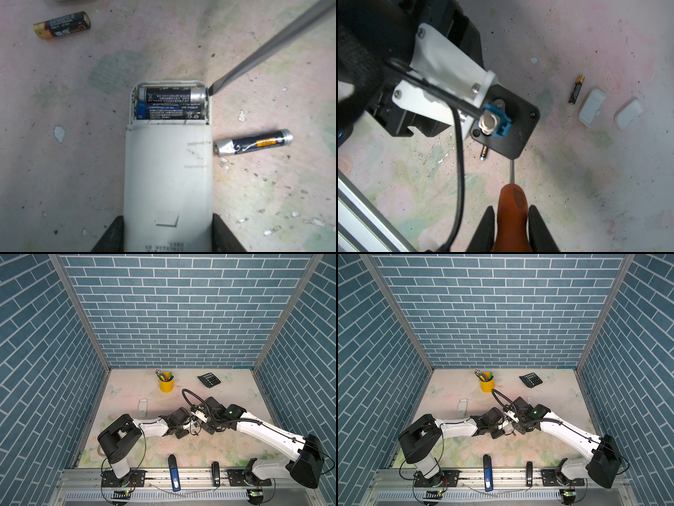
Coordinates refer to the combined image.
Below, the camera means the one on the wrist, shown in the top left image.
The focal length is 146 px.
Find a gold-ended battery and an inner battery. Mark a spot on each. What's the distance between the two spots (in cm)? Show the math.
Gold-ended battery: pixel (61, 25), depth ≈ 11.4 cm
Inner battery: pixel (166, 113), depth ≈ 9.5 cm
Difference in the image plane ≈ 10.5 cm
Depth difference = 11.4 − 9.5 = 1.9 cm
Total distance = √(difference in the image plane² + depth difference²) = √(10.5² + 1.9²) = 10.7 cm
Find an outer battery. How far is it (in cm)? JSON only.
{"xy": [171, 95], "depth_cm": 9.4}
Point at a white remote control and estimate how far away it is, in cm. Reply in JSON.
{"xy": [168, 174], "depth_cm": 8.5}
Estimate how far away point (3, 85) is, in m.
0.13
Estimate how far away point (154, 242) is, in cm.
8.2
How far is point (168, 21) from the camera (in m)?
0.11
